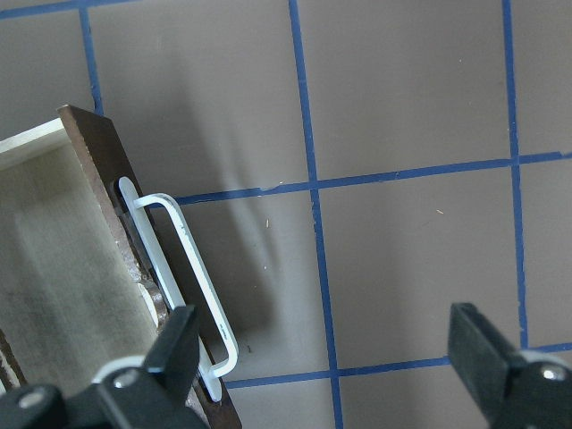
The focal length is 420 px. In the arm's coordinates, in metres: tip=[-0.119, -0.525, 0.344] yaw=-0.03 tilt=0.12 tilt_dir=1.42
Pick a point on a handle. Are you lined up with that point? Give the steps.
Handle: at (198, 269)
Going straight down, the gripper lands at: (305, 219)
Gap right in the image ≈ -0.091 m
Gap up in the image ≈ -0.023 m
Image right, in the arm's axes = (cos(yaw), sin(yaw)) = (cos(-0.03), sin(-0.03)) = (1.000, -0.030)
Image up, in the arm's axes = (-sin(yaw), cos(yaw)) = (0.030, 1.000)
Move = gap right × image right + gap up × image up = -0.091 × (1.000, -0.030) + (-0.023) × (0.030, 1.000) = (-0.092, -0.020) m
Target = tip + move = (-0.119, -0.525) + (-0.092, -0.020) = (-0.211, -0.545) m
Length of the move = √((-0.092)² + (-0.020)²) = 0.094 m
Lined up (within 0.02 m)? 0.094 ≥ 0.02, so no
